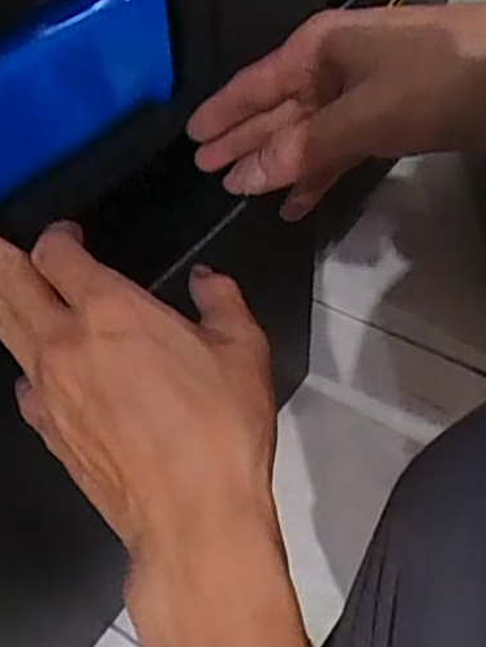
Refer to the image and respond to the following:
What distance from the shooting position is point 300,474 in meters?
0.683

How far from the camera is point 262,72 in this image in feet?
1.007

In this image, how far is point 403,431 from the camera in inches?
28.08

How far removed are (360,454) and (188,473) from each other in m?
0.485

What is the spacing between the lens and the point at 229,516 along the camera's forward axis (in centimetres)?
23.0

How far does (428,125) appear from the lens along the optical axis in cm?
27.4

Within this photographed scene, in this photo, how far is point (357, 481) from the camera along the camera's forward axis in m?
0.681

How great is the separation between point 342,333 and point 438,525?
63.9 centimetres

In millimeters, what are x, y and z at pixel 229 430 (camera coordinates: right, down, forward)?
(-4, 35, 245)

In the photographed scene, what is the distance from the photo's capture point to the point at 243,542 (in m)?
0.226

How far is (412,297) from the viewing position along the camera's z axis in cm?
82.3

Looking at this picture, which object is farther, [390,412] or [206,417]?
[390,412]

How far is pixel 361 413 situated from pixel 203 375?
496mm

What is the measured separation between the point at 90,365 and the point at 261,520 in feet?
0.253

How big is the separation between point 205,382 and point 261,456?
32mm

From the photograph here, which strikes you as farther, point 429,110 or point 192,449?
point 429,110

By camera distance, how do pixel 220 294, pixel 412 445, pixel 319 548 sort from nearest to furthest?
1. pixel 220 294
2. pixel 319 548
3. pixel 412 445

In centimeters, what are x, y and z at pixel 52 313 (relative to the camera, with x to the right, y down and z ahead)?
(-6.9, -0.4, 26.9)

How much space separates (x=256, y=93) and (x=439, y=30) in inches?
3.18

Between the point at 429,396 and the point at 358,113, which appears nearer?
the point at 358,113

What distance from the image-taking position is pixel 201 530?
8.99 inches

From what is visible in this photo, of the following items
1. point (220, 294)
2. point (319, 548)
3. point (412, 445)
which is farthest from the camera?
point (412, 445)

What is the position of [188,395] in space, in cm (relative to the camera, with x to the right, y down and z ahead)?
(-1.8, 2.4, 25.1)
